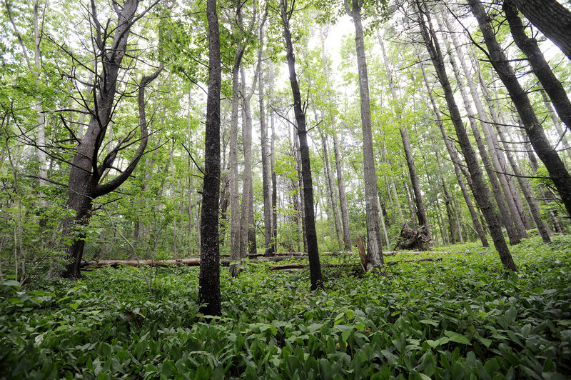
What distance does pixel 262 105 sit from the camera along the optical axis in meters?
14.6

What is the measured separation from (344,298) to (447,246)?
14.2 meters

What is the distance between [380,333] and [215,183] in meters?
2.81

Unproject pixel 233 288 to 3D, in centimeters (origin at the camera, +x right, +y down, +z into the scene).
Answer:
(-103, 195, 458)

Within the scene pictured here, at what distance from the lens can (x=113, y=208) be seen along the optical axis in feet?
23.8

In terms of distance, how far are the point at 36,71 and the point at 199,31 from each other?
5.81 m

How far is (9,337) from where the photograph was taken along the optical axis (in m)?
1.53

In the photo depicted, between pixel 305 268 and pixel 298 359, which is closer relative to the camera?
pixel 298 359

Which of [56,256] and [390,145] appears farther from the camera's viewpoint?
[390,145]

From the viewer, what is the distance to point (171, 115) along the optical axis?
1244 cm

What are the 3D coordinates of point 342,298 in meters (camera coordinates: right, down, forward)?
(0.87, 1.65, 3.49)

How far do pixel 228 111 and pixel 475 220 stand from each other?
17.7m

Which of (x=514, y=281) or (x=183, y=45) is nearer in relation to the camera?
(x=514, y=281)

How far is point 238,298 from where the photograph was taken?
388 centimetres

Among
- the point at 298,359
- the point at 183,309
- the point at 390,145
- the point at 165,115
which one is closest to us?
the point at 298,359

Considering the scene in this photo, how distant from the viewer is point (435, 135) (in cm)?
1733

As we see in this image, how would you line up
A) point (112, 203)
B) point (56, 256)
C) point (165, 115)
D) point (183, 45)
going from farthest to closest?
point (165, 115) > point (112, 203) > point (183, 45) > point (56, 256)

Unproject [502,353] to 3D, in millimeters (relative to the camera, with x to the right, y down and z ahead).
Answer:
(1629, 1232, 1735)

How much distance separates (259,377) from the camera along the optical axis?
5.84ft

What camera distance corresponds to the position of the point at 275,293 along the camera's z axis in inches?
170

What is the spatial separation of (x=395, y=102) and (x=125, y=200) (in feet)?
47.7

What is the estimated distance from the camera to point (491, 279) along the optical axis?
12.0 feet

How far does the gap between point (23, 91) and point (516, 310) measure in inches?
464
